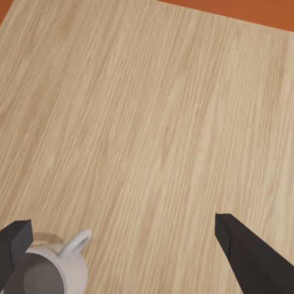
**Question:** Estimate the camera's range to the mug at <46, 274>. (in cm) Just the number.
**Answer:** 34.4

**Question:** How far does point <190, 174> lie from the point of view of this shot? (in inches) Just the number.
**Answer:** 15.4

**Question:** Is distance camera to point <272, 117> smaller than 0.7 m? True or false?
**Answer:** True.

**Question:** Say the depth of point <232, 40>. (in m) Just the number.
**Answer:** 0.461

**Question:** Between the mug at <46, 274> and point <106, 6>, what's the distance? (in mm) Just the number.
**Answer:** 441

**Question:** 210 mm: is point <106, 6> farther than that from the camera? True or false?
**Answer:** True.

